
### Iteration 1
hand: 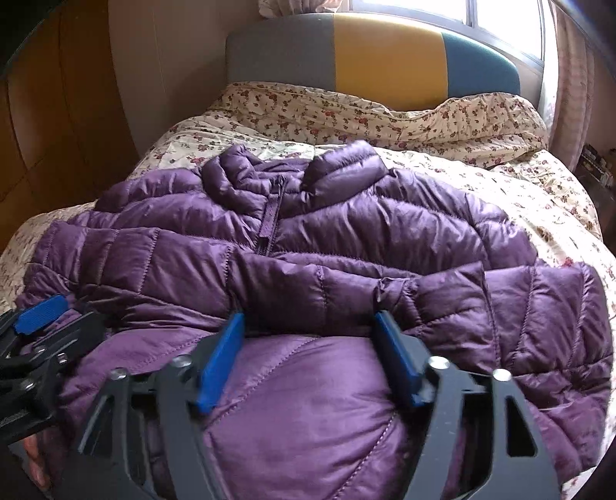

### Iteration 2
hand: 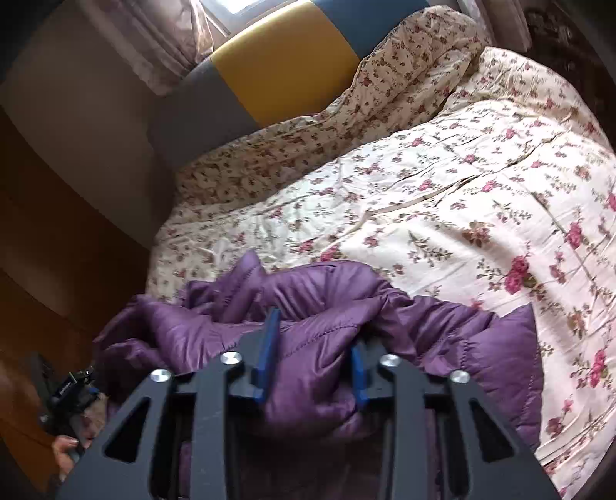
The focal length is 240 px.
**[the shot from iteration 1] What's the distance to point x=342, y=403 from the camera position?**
about 3.0 inches

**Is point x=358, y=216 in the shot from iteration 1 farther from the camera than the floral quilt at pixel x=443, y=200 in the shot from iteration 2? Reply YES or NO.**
NO

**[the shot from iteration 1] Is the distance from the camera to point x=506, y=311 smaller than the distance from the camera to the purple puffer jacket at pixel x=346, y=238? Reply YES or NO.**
YES

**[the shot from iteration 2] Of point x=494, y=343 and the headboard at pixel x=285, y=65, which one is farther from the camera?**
the headboard at pixel x=285, y=65

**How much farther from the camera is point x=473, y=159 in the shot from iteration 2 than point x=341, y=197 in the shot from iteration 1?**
2.8 inches

